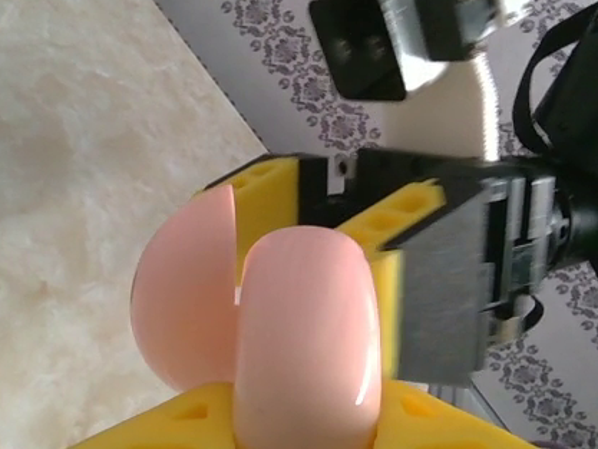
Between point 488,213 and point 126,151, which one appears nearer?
point 488,213

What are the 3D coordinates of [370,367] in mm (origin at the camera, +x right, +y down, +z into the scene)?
(10, 19, 76)

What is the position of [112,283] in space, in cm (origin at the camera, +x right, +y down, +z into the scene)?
(-12.7, 4.0, 38.4)

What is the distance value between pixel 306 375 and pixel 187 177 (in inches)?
18.19

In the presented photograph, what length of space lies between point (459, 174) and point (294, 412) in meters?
0.121

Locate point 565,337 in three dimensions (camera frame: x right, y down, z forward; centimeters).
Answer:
(34.5, 14.6, 73.0)

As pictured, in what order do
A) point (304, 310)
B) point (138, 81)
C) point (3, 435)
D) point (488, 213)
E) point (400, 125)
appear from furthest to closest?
point (138, 81)
point (3, 435)
point (400, 125)
point (488, 213)
point (304, 310)

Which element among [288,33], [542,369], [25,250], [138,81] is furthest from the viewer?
[542,369]

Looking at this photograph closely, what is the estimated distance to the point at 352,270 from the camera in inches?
3.22

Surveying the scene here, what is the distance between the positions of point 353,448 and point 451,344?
3.71 inches

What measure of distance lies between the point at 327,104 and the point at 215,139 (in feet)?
0.587

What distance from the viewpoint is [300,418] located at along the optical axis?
7.1cm

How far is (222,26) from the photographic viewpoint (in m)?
0.709

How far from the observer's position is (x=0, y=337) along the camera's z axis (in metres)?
0.303

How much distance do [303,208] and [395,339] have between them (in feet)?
0.287

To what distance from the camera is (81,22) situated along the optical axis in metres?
0.514

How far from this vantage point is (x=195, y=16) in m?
0.713

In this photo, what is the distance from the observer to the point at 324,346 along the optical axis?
7.3 centimetres

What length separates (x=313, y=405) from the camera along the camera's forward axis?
0.071 m

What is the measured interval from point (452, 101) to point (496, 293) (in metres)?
0.071

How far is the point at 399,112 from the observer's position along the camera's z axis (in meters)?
0.217

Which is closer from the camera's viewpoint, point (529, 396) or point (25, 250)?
point (25, 250)

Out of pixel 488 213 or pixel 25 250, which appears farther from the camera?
pixel 25 250
